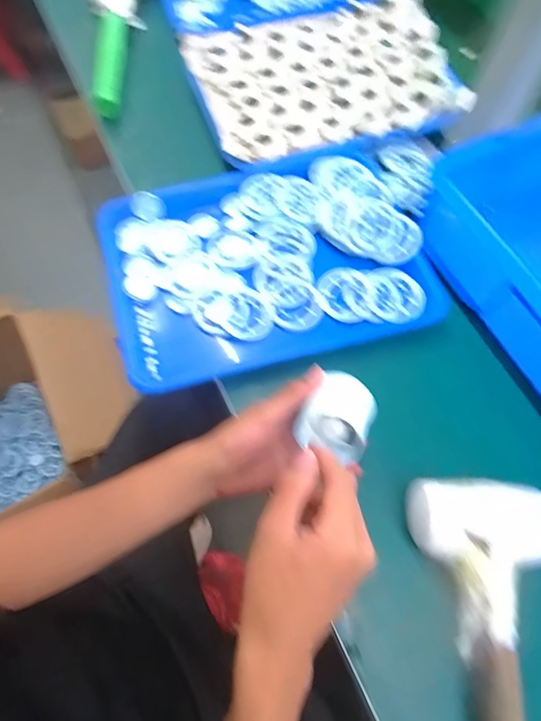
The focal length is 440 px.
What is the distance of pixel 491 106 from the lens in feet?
1.58

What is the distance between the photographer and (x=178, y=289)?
483 mm

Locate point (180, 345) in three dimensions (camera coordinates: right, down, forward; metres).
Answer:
(-0.096, -0.016, 0.462)

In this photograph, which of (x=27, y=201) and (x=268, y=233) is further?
(x=27, y=201)

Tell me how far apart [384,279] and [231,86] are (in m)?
0.34

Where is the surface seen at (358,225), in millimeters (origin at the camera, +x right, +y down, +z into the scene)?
(95, -147, 493)

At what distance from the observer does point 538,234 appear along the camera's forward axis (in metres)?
0.51

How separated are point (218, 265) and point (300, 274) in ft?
0.30

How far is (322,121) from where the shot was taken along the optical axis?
570 mm

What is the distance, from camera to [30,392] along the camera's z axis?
1.08m

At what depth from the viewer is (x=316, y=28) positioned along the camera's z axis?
65.3cm

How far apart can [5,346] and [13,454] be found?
262mm

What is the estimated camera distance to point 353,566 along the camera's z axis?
10.91 inches

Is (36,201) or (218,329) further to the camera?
(36,201)

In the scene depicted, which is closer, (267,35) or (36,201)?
(267,35)

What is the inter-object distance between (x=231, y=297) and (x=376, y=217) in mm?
183

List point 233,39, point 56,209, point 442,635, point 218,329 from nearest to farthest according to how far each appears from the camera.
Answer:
point 442,635 < point 218,329 < point 233,39 < point 56,209

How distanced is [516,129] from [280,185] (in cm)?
25.4

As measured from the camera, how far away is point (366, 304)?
482 mm

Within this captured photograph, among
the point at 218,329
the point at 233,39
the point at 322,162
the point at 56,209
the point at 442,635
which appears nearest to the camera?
the point at 442,635

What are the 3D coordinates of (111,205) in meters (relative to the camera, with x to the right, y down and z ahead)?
(-0.192, -0.188, 0.532)

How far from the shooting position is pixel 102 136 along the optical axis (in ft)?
5.15
